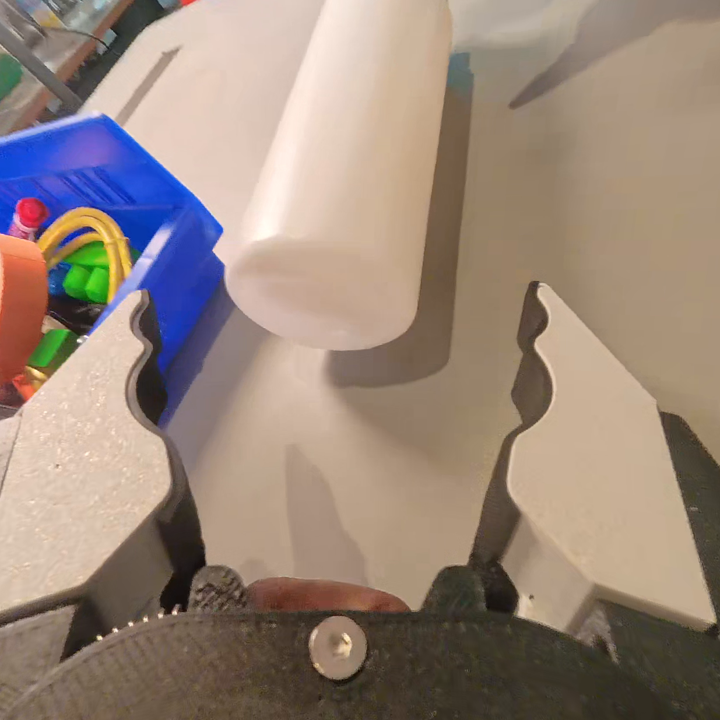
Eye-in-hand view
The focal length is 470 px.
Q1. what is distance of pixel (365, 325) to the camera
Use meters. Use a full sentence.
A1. From the lens, pixel (365, 325) is about 0.168 meters away.

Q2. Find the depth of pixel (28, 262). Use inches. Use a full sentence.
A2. In camera coordinates, pixel (28, 262) has a depth of 10.9 inches.

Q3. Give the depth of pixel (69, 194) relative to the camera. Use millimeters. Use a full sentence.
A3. In this image, the depth of pixel (69, 194) is roughly 282 millimeters.

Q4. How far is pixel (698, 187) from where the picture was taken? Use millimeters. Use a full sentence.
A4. Pixel (698, 187) is at a depth of 169 millimeters.

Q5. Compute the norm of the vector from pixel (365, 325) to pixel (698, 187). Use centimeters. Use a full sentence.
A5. The actual distance between pixel (365, 325) and pixel (698, 187) is close to 12.7 centimeters.

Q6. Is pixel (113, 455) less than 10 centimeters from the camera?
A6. yes

